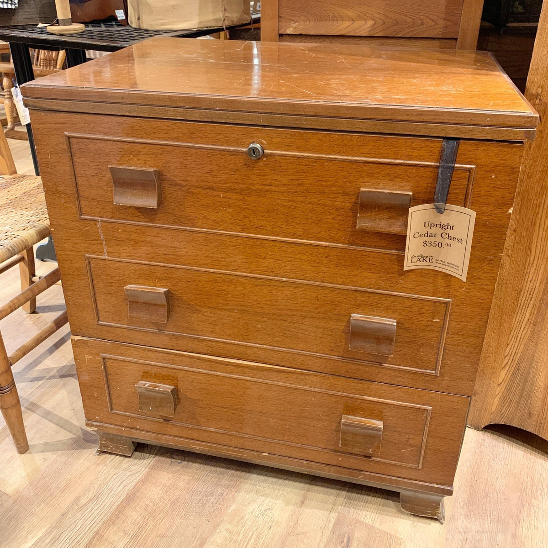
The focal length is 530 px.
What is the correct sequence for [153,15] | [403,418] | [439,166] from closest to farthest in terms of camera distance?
[439,166], [403,418], [153,15]

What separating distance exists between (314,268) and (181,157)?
29 centimetres

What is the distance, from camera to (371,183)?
0.81 meters

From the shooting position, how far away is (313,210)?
0.85m

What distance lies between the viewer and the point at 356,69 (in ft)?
3.20

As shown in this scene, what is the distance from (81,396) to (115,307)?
0.26 metres

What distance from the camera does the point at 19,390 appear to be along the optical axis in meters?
1.40

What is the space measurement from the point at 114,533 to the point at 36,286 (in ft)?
1.87

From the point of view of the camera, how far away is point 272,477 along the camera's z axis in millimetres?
1179

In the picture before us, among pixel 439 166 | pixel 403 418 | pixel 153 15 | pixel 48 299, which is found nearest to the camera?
pixel 439 166

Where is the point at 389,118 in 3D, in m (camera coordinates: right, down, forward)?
(0.17, -0.22, 0.76)

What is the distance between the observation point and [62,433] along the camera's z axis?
1.28m

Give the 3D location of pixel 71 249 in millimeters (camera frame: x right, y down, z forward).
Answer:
(-383, -46, 1001)

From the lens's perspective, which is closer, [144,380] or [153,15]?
[144,380]

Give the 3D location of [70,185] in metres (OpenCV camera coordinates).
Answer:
(-0.36, -0.16, 0.94)

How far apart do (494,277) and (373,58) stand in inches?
20.3

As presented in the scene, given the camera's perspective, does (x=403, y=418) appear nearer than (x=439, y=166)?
No

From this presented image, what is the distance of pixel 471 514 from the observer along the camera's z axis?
1100 mm

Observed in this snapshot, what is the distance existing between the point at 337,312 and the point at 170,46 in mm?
713

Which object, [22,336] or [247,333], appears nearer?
[247,333]

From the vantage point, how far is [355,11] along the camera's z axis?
4.04 ft

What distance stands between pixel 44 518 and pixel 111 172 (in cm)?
72

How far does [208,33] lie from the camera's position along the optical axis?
1.48m
